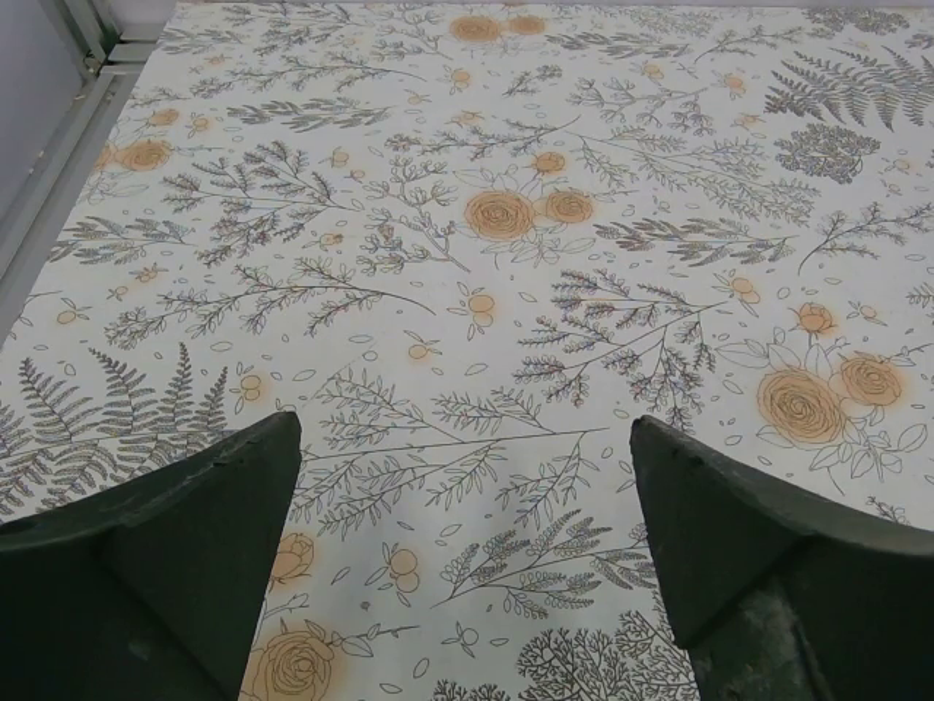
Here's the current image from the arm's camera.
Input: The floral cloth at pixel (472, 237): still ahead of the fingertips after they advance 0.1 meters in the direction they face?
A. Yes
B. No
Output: A
